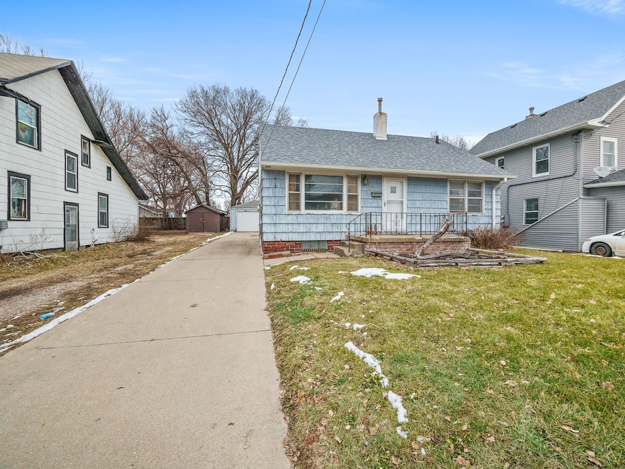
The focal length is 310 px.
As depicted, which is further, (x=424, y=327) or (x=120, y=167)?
(x=120, y=167)

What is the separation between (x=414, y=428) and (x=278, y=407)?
1.09 metres

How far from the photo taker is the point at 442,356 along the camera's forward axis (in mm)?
2812

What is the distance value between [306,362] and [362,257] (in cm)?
601

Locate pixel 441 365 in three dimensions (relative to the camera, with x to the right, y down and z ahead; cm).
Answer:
(114, 115, 266)

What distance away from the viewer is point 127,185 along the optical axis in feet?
61.5

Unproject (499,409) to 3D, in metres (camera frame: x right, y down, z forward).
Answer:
(1.30, 1.22, 2.08)

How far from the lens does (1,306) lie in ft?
17.6

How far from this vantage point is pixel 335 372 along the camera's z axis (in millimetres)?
2780

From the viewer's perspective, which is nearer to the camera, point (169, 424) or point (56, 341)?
point (169, 424)

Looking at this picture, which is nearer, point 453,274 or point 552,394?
point 552,394

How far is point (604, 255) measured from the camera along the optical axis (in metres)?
9.62

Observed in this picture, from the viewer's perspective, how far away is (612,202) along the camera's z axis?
12.2 m

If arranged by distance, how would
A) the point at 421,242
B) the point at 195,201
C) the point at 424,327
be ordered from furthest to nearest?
the point at 195,201, the point at 421,242, the point at 424,327

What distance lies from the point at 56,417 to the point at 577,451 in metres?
3.55

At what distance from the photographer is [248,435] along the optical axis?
221 cm

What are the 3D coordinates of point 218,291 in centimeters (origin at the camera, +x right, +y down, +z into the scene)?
(-186, 113, 627)

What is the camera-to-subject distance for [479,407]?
2116mm

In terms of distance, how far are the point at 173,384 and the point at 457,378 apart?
8.18 ft

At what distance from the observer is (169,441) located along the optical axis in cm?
216

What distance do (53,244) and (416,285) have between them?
13.2 m

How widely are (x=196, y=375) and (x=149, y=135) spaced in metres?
32.9

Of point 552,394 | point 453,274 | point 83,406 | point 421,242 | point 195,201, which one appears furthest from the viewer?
point 195,201
